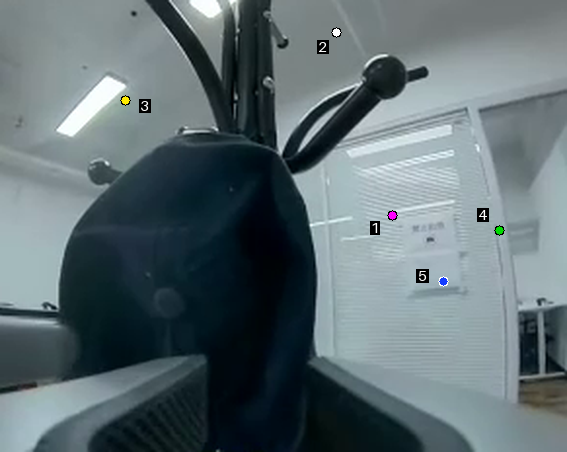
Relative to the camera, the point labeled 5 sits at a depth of 1.65 m.
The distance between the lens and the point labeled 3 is 3.14 m.
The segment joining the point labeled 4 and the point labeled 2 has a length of 1.88 m.
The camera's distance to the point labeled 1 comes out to 1.88 m.
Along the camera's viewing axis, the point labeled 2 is 2.12 m out.
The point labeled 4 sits 1.53 m from the camera.
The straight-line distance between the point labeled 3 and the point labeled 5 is 3.75 m.
